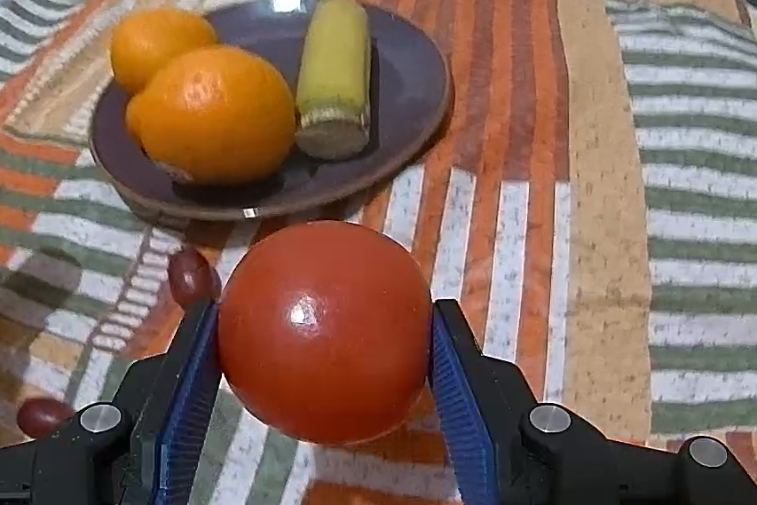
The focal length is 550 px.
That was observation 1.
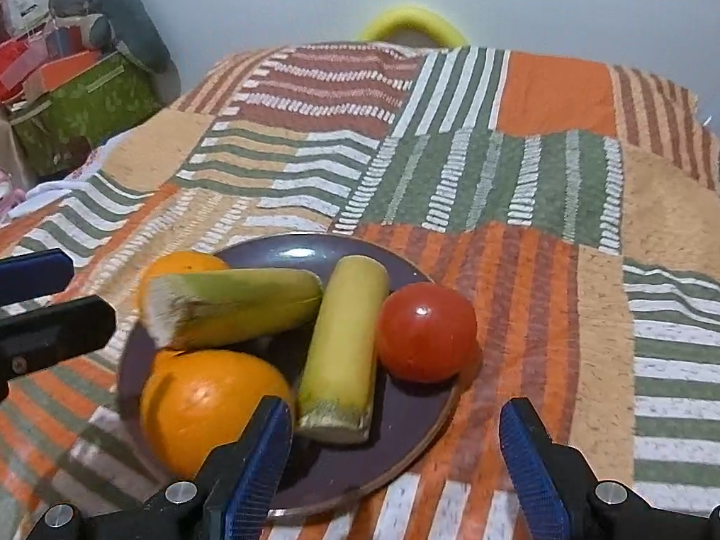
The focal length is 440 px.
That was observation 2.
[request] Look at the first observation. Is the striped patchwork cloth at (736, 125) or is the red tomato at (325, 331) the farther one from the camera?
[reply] striped patchwork cloth
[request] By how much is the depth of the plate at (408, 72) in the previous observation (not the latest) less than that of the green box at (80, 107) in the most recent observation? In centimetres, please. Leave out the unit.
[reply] 78.0
